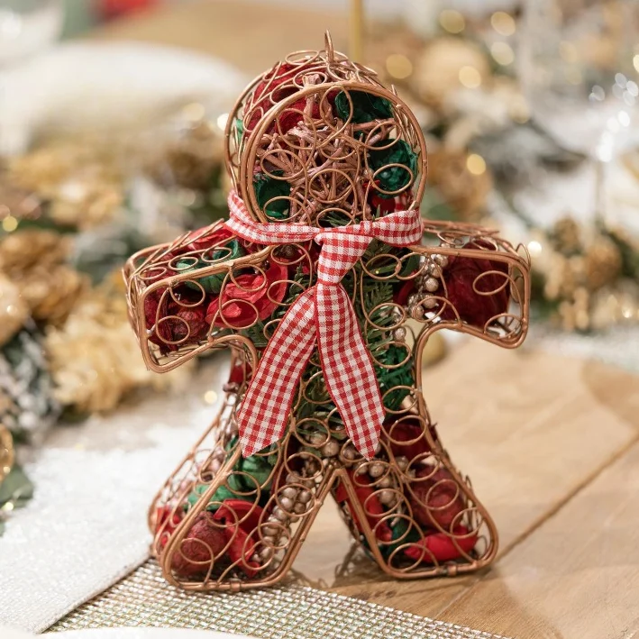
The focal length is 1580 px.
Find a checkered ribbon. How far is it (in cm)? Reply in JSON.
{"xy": [322, 328], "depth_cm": 55.8}
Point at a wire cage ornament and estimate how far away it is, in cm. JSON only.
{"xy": [395, 304], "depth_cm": 57.4}
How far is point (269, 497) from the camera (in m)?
0.594
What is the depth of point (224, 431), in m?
0.599
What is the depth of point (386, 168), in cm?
55.8
